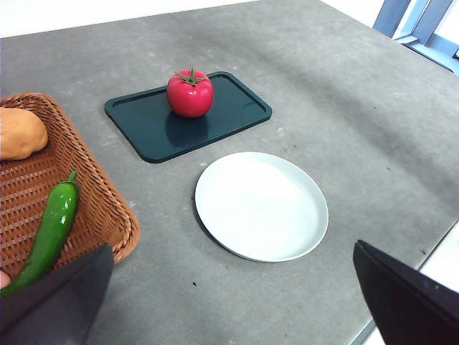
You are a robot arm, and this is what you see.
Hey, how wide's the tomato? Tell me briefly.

The physical width of the tomato comes out to 75mm.

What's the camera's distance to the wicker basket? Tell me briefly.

Looking through the camera, the wicker basket is about 367mm away.

